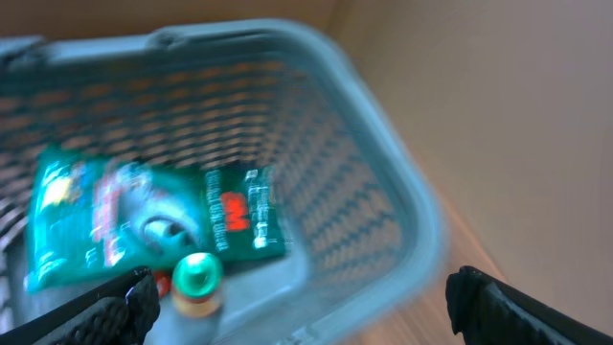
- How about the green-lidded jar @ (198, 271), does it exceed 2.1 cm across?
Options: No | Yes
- Yes
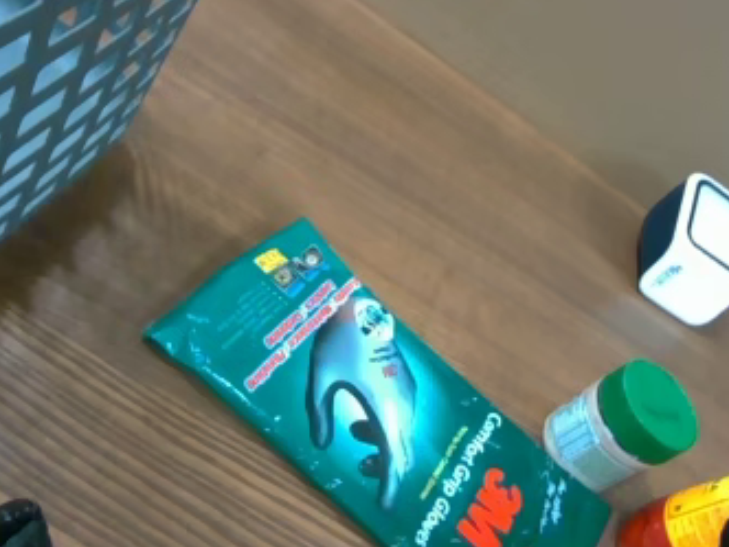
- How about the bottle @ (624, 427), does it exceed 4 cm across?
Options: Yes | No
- Yes
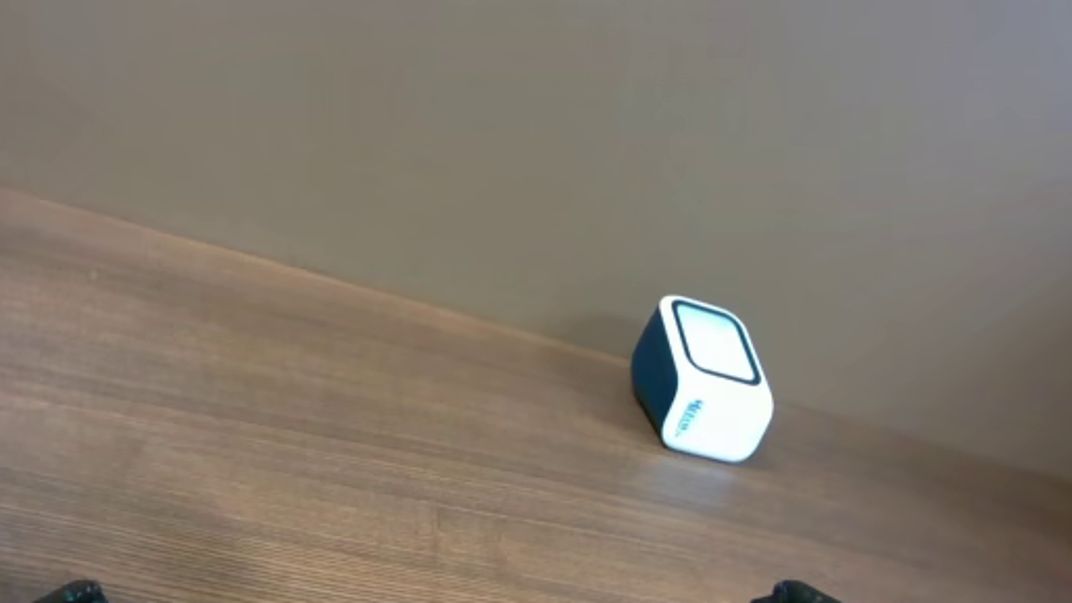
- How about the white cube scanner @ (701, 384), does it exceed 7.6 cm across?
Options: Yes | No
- Yes
